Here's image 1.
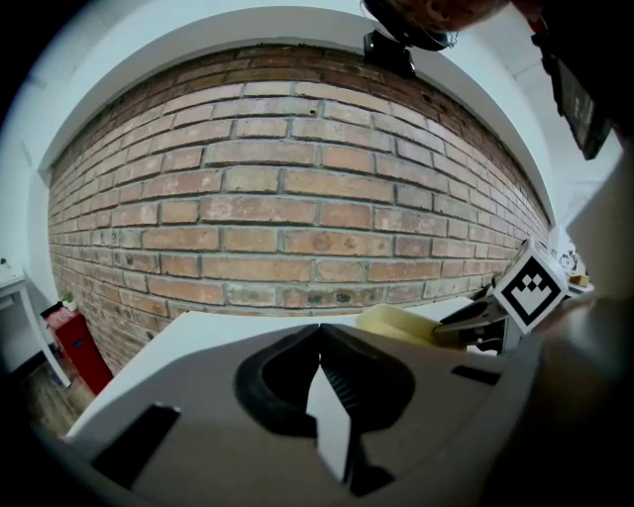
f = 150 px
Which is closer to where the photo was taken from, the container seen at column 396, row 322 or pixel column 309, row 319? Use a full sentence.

Of the container seen at column 396, row 322 and pixel column 309, row 319, nearest the camera position is the container seen at column 396, row 322.

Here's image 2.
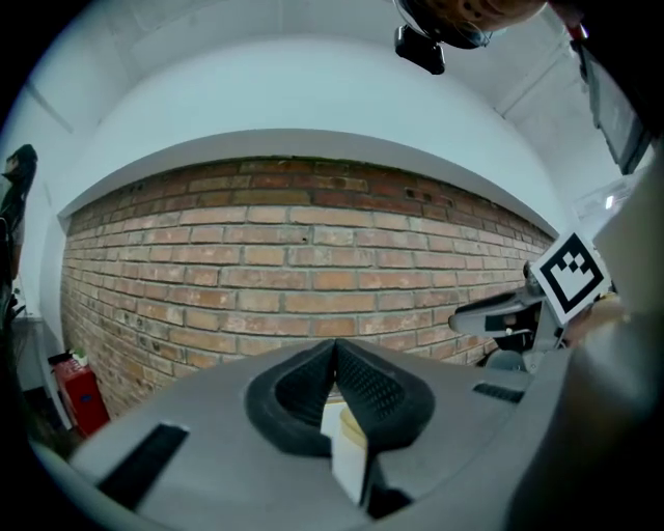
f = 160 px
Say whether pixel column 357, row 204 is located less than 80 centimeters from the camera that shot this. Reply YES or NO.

YES.

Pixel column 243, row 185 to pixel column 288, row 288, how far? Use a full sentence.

The Euclidean distance from pixel column 243, row 185 to pixel column 288, row 288 measures 33.8 centimeters.

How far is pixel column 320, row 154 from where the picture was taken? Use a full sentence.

In camera coordinates, pixel column 320, row 154 has a depth of 38.2 centimeters.

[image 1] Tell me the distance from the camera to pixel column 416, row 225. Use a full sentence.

Pixel column 416, row 225 has a depth from the camera of 31.2 centimeters.

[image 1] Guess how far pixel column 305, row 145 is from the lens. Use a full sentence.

The image puts pixel column 305, row 145 at a depth of 25.8 centimeters.

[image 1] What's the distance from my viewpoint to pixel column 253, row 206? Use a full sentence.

From the look of it, pixel column 253, row 206 is 26.3 centimeters from the camera.

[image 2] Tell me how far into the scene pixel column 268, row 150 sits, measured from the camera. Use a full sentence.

From the lens, pixel column 268, row 150 is about 35.5 centimeters away.

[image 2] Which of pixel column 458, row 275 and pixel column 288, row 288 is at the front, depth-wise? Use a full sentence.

For pixel column 458, row 275 versus pixel column 288, row 288, closer to the camera is pixel column 288, row 288.

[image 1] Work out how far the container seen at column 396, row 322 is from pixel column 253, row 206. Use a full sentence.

The container seen at column 396, row 322 and pixel column 253, row 206 are 34.1 centimeters apart.

